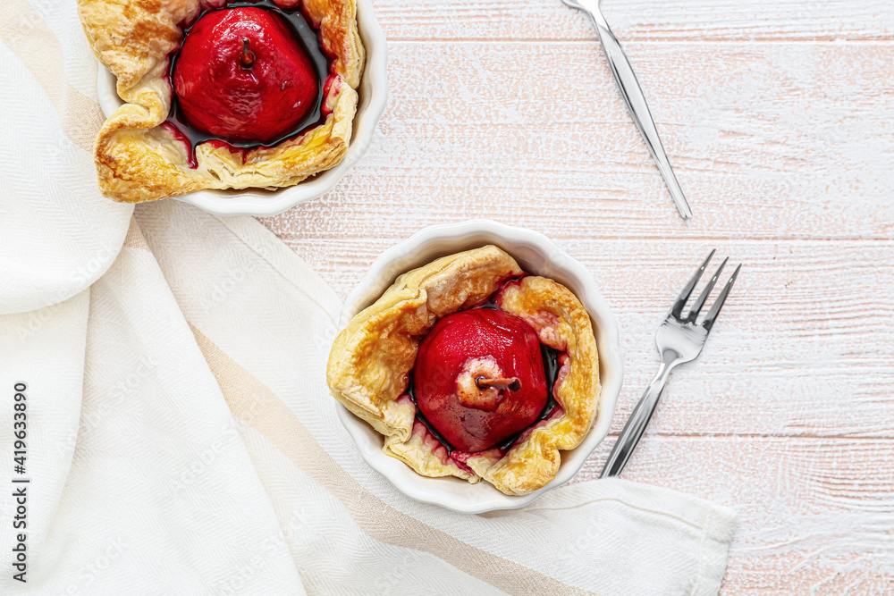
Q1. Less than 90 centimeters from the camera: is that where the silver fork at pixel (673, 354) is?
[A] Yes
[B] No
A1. A

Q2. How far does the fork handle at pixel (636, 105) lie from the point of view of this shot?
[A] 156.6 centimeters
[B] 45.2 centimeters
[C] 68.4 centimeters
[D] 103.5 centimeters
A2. B

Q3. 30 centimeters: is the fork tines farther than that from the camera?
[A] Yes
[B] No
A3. A

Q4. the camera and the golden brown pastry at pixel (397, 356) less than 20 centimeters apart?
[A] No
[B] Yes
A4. A

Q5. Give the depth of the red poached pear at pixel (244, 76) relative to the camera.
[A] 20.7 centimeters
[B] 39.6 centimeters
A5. B

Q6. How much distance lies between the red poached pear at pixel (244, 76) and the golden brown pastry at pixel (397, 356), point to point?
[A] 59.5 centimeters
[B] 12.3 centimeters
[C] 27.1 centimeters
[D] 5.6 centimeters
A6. B

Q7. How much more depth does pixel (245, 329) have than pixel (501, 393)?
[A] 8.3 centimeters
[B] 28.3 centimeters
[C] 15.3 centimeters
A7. A

